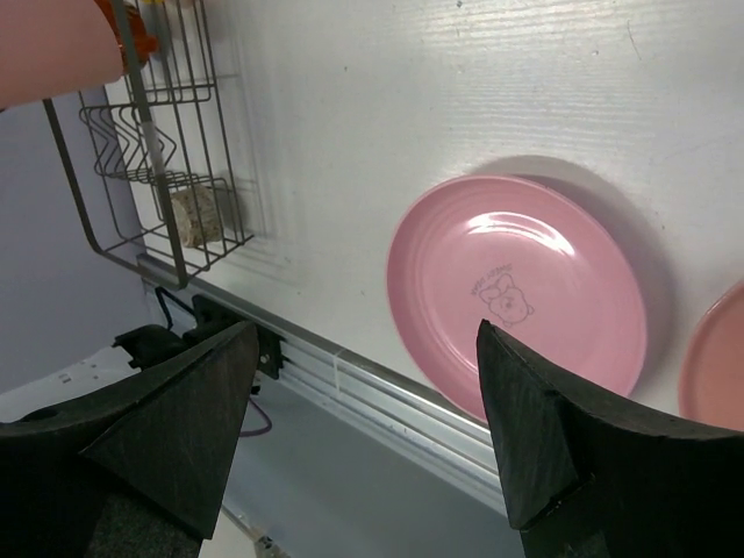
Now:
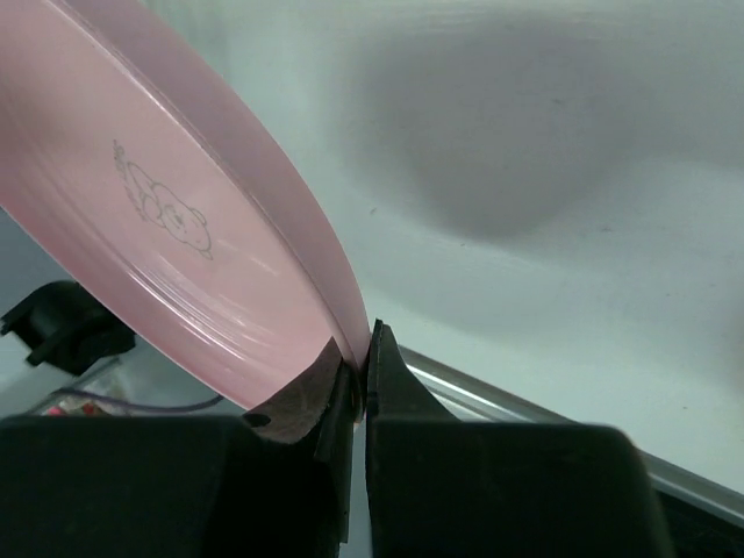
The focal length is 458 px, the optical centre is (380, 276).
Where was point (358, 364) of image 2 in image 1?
on the gripper
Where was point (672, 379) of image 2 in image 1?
hidden
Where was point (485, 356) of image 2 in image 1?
hidden
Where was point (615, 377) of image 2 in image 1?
hidden
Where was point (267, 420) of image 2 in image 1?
on the gripper
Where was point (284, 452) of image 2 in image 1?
on the gripper
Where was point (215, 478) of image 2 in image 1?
on the gripper
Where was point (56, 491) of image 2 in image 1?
on the gripper
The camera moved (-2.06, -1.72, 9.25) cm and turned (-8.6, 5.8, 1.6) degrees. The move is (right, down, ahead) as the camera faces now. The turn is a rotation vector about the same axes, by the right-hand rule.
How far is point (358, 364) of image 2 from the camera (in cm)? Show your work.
In image 1: it moves with the camera, so can't triangulate
Depth by eye ≈ 10.8 cm
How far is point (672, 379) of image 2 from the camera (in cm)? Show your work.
In image 1: hidden, so can't triangulate
Depth by eye ≈ 24.7 cm
